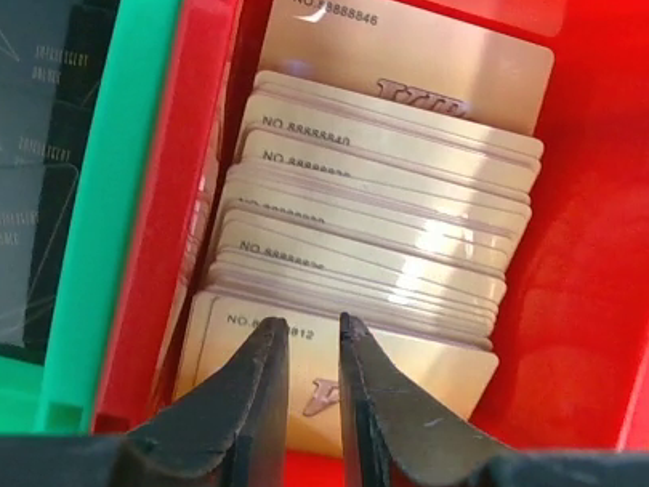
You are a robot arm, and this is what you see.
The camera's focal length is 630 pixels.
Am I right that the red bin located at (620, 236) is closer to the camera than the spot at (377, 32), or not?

Yes

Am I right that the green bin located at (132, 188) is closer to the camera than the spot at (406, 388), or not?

No

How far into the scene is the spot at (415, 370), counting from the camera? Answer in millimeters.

185mm

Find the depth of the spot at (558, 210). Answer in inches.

7.1in

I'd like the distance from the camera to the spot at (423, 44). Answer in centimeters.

18.5cm

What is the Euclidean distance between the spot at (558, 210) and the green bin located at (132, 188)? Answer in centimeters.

12.0cm

